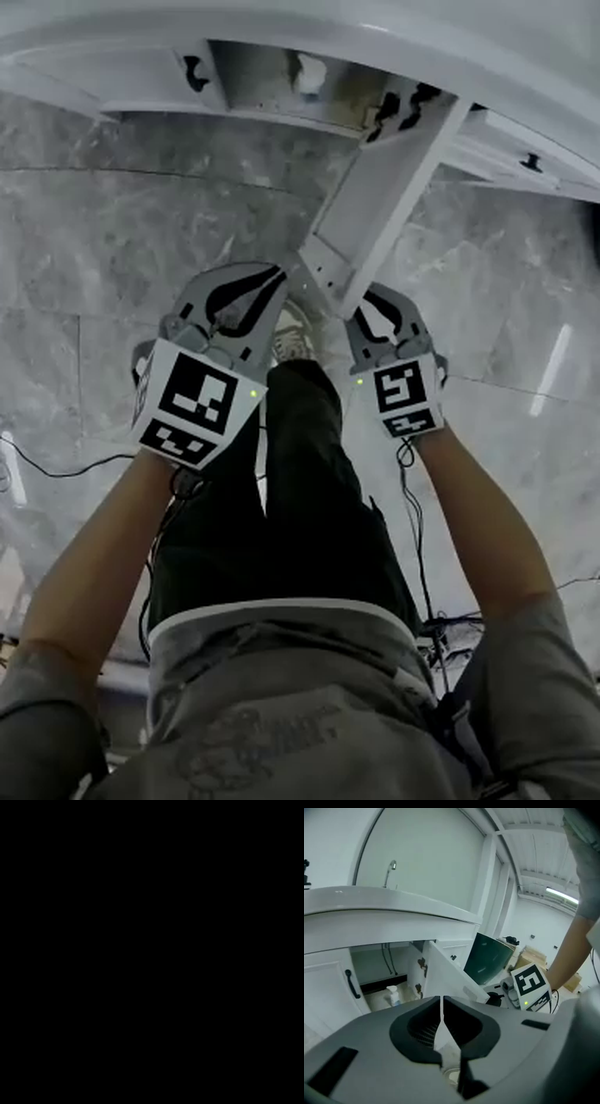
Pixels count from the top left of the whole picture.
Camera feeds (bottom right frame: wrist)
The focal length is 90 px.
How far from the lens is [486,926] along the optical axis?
220.0cm

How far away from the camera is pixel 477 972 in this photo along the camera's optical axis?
3.075 feet

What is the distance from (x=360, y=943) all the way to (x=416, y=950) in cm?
30.0

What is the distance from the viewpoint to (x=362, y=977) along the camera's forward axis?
1.866 ft

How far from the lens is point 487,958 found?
78.9 centimetres

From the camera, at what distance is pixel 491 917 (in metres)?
2.134

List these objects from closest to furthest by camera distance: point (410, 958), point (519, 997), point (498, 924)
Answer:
point (519, 997)
point (410, 958)
point (498, 924)

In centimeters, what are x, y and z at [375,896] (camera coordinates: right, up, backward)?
(-16.3, 13.2, -12.8)

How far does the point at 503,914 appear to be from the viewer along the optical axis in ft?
8.489

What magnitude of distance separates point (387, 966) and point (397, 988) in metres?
0.302

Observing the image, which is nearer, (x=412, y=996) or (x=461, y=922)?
(x=461, y=922)

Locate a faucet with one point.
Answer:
[389,867]

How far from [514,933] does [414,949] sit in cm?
455.7

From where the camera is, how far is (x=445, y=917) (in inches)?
13.15

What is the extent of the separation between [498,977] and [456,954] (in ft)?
4.410

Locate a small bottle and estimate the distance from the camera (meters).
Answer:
[392, 995], 0.378 meters

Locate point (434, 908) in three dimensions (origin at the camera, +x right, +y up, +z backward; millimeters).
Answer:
(-53, 158, -265)

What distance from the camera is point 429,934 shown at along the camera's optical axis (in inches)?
12.48

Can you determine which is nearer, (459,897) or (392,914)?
(392,914)

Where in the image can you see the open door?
(443,977)
